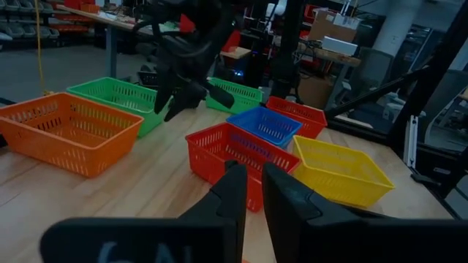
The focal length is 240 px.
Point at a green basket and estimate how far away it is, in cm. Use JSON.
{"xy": [115, 93], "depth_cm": 55.9}
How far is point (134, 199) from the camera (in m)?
0.29
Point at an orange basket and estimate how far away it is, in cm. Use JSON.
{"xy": [67, 131], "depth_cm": 40.9}
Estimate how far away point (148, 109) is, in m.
0.57
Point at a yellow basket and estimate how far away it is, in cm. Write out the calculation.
Position in the image: (352, 191)
Edges: (300, 164), (393, 188)
Size in pixels = √((393 − 300)² + (188 − 164)²) = 96 px
Real size ≈ 15.3 cm
Distance from the camera = focal length × real size / size in pixels = 240 × 15.3 / 96 = 38.2 cm
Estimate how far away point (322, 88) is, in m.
2.54
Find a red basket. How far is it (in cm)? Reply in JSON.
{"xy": [221, 143], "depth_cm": 43.8}
